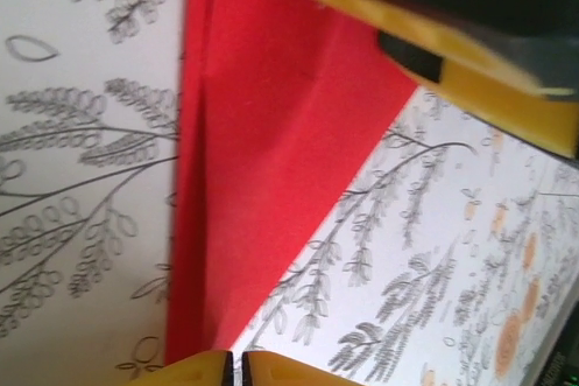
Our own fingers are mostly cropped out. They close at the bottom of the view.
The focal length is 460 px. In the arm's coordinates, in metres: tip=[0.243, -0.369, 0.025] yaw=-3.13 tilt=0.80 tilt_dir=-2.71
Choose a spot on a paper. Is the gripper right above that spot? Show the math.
Paper: at (261, 133)
Spot straight below the gripper: (207, 353)
Offset right in the image ≈ 0.010 m
Offset up in the image ≈ 0.048 m
Image right, in the arm's axes = (cos(yaw), sin(yaw)) = (cos(-3.13), sin(-3.13)) = (-1.000, -0.012)
Image up, in the arm's axes = (-sin(yaw), cos(yaw)) = (0.012, -1.000)
Move = offset right · image right + offset up · image up = 0.010 · (-1.000, -0.012) + 0.048 · (0.012, -1.000) = (-0.009, -0.048) m
Goal = tip + move = (0.243, -0.369) + (-0.009, -0.048) = (0.234, -0.417) m
Length of the move = √((-0.009)² + (-0.048)²) = 0.049 m
Lined up (within 0.02 m)? 0.049 ≥ 0.02, so no
